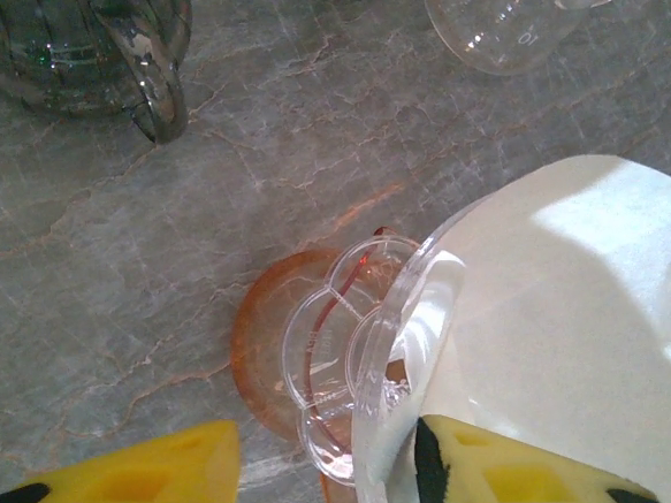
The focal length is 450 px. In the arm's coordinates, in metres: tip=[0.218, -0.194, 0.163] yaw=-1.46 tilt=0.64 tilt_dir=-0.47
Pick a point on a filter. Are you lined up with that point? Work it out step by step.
Filter: at (569, 329)
Going straight down, the gripper lands at: (327, 440)
Gap right in the image ≈ 0.068 m
Gap up in the image ≈ 0.021 m
Image right, in the arm's axes = (cos(yaw), sin(yaw)) = (cos(-1.46), sin(-1.46)) = (0.111, -0.994)
Image up, in the arm's axes = (-sin(yaw), cos(yaw)) = (0.994, 0.111)
Move = gap right × image right + gap up × image up = 0.068 × (0.111, -0.994) + 0.021 × (0.994, 0.111) = (0.028, -0.065) m
New position = tip + move = (0.218, -0.194) + (0.028, -0.065) = (0.246, -0.259) m
Distance to move = √(0.028² + (-0.065)²) = 0.071 m
Lined up (within 0.02 m)? 0.071 ≥ 0.02, so no
